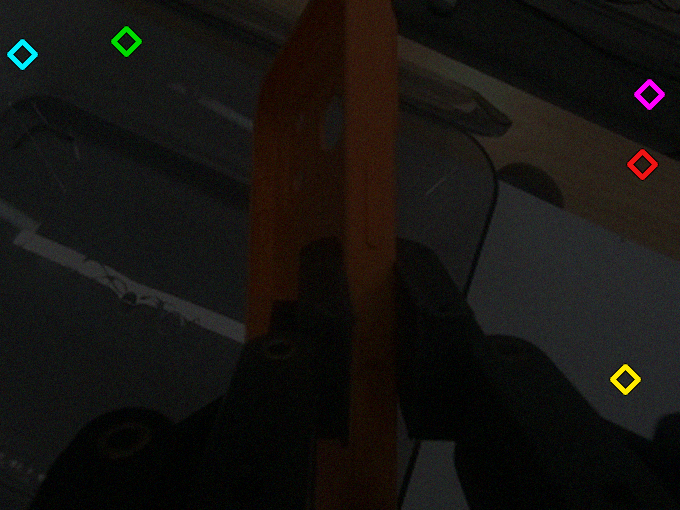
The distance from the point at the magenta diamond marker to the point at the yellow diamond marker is 145.6 centimeters.
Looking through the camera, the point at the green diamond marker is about 26.3 centimeters away.
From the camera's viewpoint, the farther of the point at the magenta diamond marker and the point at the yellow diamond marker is the point at the magenta diamond marker.
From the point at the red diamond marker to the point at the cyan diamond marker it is 40.4 centimeters.
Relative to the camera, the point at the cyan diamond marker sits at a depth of 24.7 centimeters.
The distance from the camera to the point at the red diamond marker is 33.6 centimeters.
